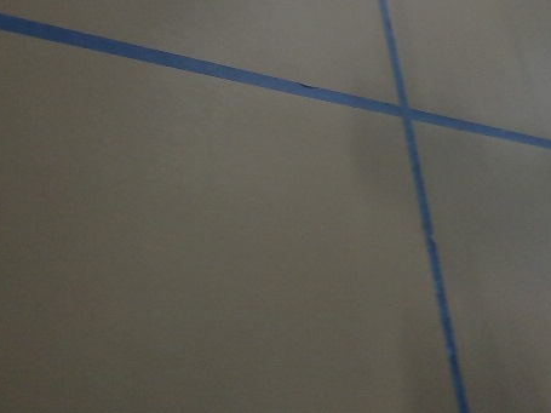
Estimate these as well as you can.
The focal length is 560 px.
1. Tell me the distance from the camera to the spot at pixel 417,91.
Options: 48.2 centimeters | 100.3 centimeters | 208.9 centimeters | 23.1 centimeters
48.2 centimeters
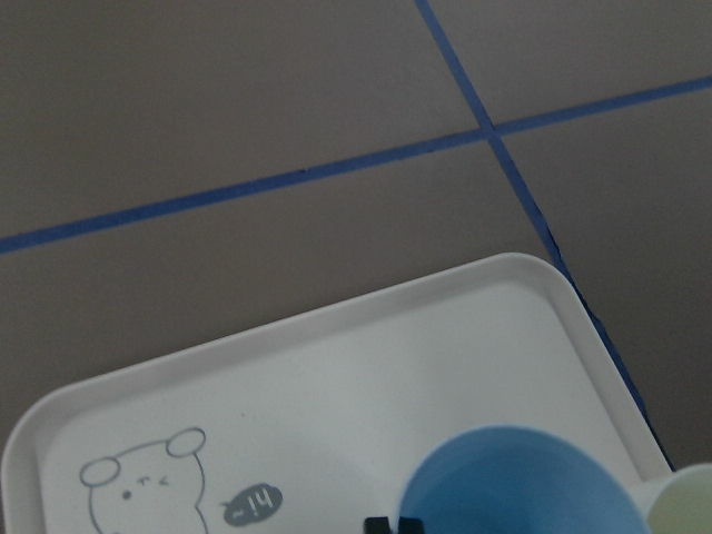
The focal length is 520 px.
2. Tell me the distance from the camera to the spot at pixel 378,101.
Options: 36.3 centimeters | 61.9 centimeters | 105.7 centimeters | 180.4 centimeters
36.3 centimeters
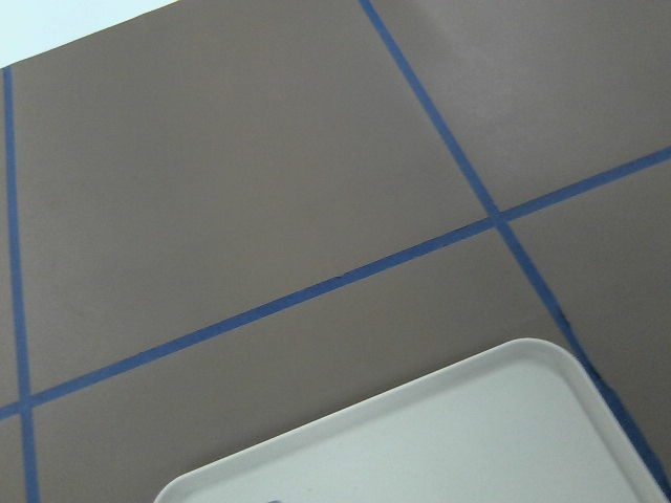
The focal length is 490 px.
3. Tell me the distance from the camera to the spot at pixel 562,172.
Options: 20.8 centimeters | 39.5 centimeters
39.5 centimeters
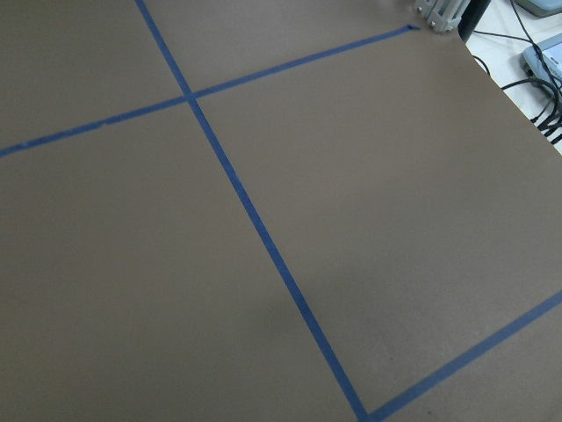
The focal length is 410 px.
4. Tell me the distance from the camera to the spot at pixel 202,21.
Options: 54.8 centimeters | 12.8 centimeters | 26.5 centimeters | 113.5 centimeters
54.8 centimeters
